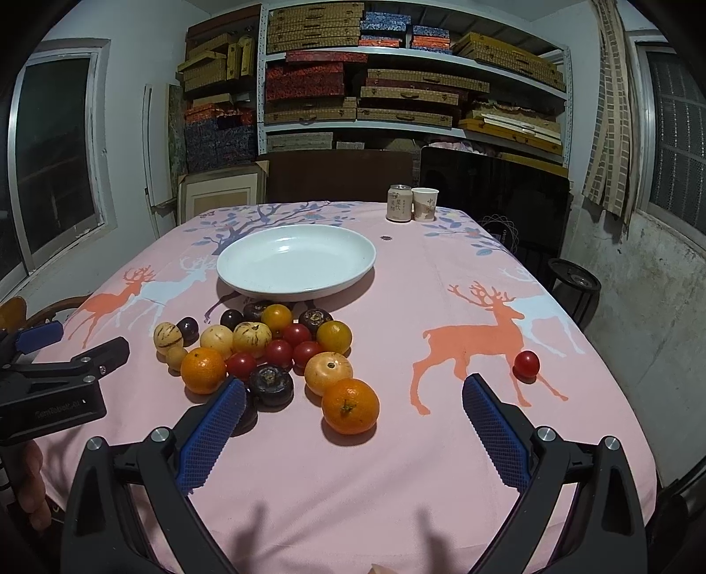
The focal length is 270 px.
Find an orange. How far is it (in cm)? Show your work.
Location: (351, 406)
Opposite edges: (321, 407), (379, 407)
Size in pixels = 379 - 321 = 58 px
Physical size ~ 4.4 cm
Depth = focal length * physical size / size in pixels = 270 * 4.4 / 58 = 20.5 cm
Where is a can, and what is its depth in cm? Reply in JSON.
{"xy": [399, 203], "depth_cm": 64.8}
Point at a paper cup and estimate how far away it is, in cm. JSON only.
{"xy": [425, 203], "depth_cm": 65.1}
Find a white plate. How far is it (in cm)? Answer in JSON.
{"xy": [296, 261], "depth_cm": 45.8}
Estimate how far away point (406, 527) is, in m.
0.14
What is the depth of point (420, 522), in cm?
13.8
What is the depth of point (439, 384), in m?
0.25
